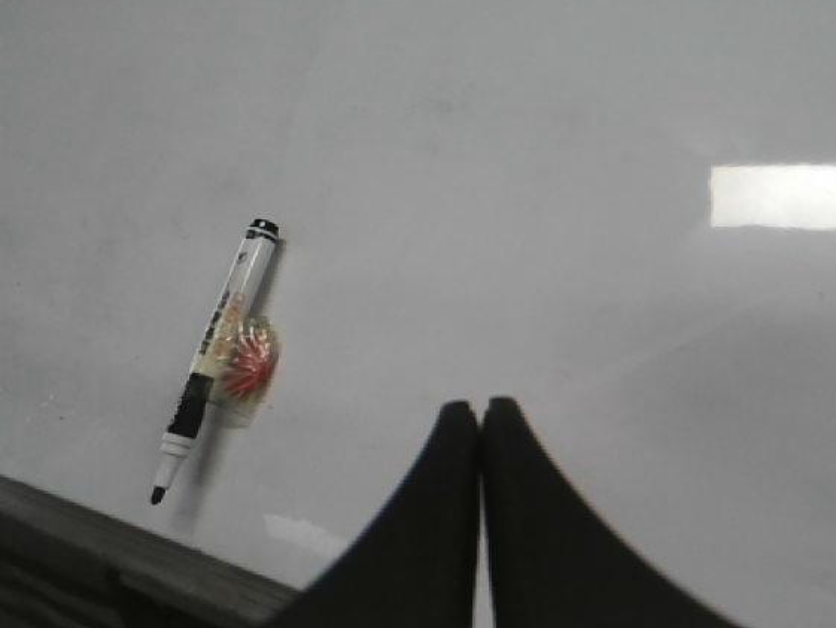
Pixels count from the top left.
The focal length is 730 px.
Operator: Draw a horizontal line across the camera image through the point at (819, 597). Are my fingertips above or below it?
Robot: Above.
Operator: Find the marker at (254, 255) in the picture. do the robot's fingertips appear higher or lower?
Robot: Lower.
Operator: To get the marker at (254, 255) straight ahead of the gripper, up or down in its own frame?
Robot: Down.
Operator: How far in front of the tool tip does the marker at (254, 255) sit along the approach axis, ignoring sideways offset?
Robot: Roughly 0.251 meters.
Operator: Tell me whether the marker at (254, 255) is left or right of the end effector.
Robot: Left.
